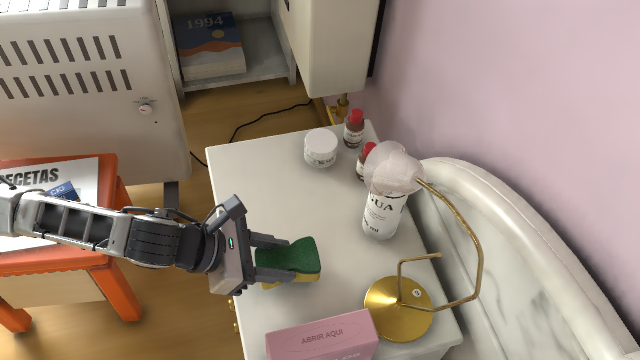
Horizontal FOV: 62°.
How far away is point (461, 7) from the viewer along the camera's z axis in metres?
0.754

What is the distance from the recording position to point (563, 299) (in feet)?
1.831

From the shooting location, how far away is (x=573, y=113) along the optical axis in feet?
1.869

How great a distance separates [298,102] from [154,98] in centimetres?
64.8

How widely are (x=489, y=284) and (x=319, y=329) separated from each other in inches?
9.68

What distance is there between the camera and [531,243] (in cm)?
60.5

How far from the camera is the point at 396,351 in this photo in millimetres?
804

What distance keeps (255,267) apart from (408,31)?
0.496 meters

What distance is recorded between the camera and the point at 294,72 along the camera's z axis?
1764mm

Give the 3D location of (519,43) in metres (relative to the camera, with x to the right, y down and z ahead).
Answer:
(0.239, -0.163, 0.639)

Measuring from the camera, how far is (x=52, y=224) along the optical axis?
71.1 cm

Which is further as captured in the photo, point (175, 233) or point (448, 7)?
point (448, 7)

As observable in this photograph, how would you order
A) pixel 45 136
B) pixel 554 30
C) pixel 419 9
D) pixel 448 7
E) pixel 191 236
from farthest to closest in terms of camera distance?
1. pixel 45 136
2. pixel 419 9
3. pixel 448 7
4. pixel 191 236
5. pixel 554 30

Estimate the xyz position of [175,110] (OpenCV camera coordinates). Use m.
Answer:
(-0.340, -0.164, 1.256)

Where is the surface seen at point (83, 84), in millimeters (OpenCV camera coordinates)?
(-499, -201, 1126)

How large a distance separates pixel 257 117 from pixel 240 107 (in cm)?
7.1

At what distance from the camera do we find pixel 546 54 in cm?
59.5

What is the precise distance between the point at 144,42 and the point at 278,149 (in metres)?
0.351

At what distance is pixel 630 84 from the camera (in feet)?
1.601

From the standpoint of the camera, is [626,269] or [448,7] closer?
[626,269]

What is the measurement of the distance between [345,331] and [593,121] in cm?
40.7

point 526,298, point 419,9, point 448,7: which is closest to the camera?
point 526,298

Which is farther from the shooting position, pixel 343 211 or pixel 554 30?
pixel 343 211
